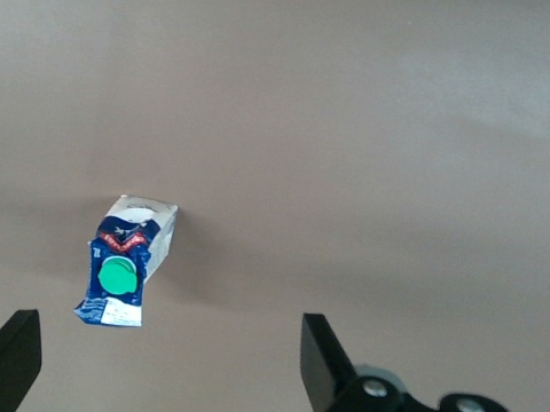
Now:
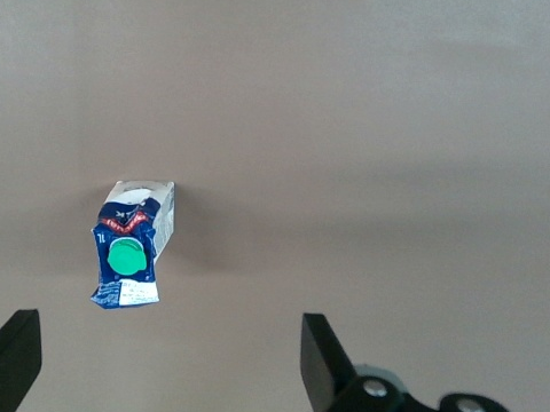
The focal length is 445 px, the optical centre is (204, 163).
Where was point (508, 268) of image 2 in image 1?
[496, 357]
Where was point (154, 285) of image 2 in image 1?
[139, 309]
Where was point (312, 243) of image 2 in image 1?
[303, 293]
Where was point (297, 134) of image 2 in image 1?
[308, 182]
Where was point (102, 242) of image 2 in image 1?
[97, 256]
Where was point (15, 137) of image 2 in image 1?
[32, 133]
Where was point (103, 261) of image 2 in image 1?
[94, 276]
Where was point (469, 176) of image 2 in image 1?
[472, 257]
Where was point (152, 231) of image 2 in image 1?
[148, 255]
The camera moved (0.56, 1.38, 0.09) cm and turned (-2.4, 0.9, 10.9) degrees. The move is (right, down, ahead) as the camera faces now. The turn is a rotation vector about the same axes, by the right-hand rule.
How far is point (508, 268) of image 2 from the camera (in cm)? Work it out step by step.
Same point in image 1: (496, 357)
Lens distortion: small
Without the rotation = (496, 357) rotated by (2.4, -0.9, -10.9) degrees = (511, 277)
Shift in y = 277 − 268 = 9 px, too small to triangulate
Depth by eye ≈ 61.1 cm
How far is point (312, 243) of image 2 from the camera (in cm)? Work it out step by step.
Same point in image 1: (303, 293)
Lens distortion: small
Without the rotation = (303, 293) rotated by (2.4, -0.9, -10.9) degrees = (315, 253)
Shift in y = 253 − 243 = 10 px
Pixels from centre = 253 − 163 = 90 px
Depth = (focal length × move down − pixels from centre × move ahead) / shift = (445 × 1.38 − 90 × 0.09) / 10 = (614.1 − 8.1) / 10 = 606 / 10 = 60.6 cm
